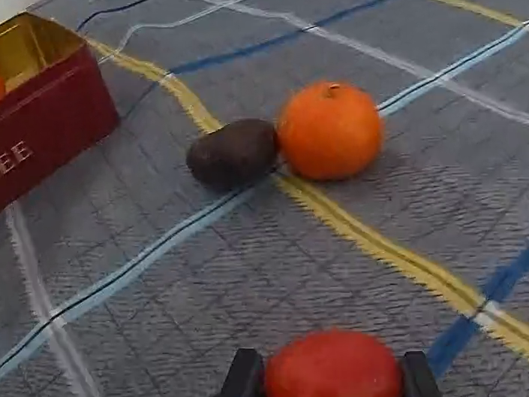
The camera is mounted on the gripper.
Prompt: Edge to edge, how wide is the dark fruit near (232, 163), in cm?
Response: About 2.6 centimeters, judging by the image.

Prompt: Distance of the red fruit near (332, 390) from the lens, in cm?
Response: Estimated at 10.1 centimeters.

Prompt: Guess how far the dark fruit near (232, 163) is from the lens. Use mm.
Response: 169 millimeters, roughly.

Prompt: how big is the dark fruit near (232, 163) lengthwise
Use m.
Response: Around 0.038 meters long.

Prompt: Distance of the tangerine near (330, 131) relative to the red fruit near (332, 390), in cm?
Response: Just about 9.9 centimeters.

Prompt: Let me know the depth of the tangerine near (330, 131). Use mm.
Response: I'd estimate 167 millimeters.

